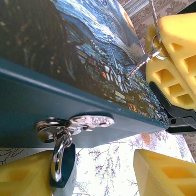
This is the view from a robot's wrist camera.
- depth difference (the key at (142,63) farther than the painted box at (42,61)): 57 millimeters.
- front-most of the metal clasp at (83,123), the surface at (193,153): The metal clasp at (83,123).
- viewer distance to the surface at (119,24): 120 millimeters.
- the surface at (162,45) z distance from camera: 95 millimeters.
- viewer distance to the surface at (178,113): 122 millimeters.
